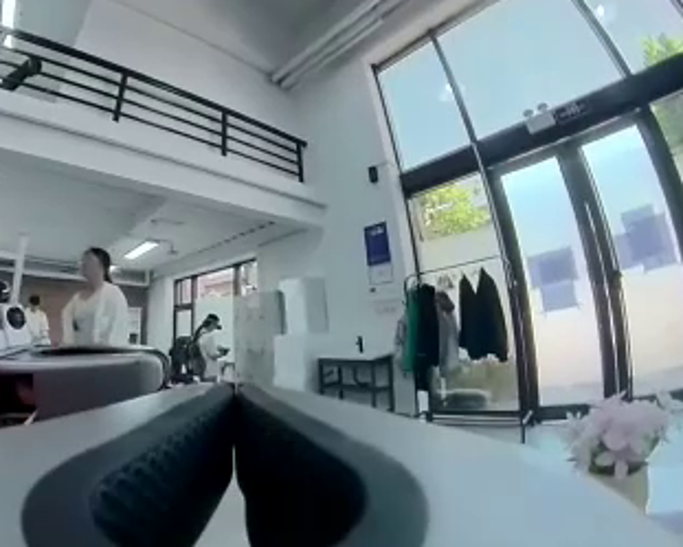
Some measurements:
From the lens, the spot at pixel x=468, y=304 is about 2.9 metres away.
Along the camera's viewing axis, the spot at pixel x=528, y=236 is 2.9 metres out.
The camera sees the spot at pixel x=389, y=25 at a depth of 3.3 metres.
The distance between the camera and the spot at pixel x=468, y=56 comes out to 3.1 metres.
